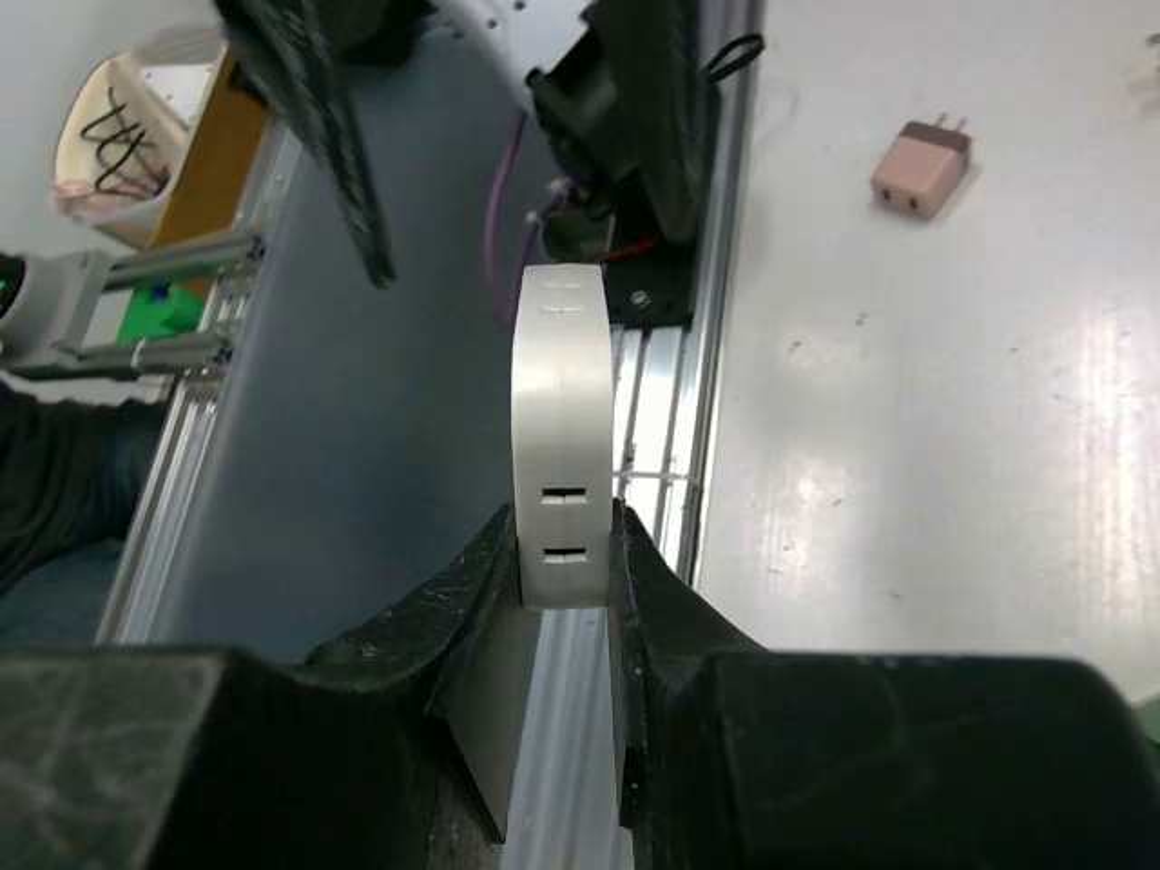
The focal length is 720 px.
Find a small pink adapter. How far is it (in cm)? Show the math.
Position in the image: (921, 167)
Edges: (889, 149), (954, 188)
Apparent span = sqrt((954 - 889)**2 + (188 - 149)**2) = 76 px
Real span ~ 4.5 cm
Depth = focal length * real span / apparent span = 720 * 4.5 / 76 = 42.6 cm
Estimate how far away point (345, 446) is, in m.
0.60
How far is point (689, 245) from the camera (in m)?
0.50
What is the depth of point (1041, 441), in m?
0.37
